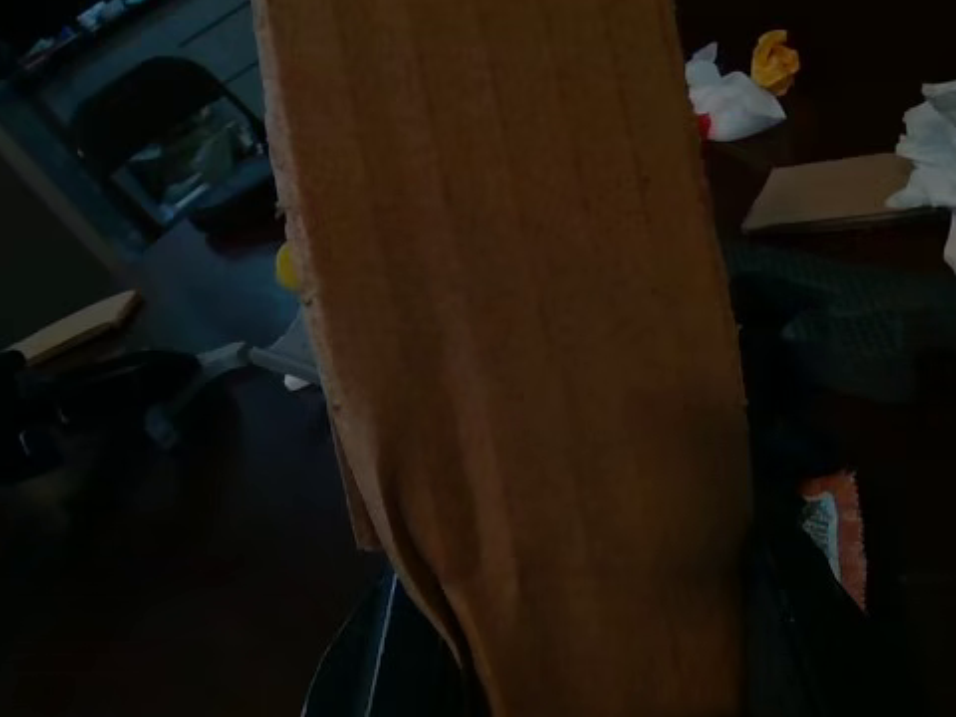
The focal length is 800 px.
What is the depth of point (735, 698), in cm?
7.8
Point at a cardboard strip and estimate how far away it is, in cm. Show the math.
Position in the image: (506, 317)
Endpoints: (331, 414), (736, 336)
Span in pixels = sqrt((736 - 331)^2 + (414 - 336)^2) = 412 px
Real span ≈ 3.8 cm
Depth = focal length * real span / span in pixels = 800 * 3.8 / 412 = 7.4 cm
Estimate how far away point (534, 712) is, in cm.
7.2
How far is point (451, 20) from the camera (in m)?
0.071
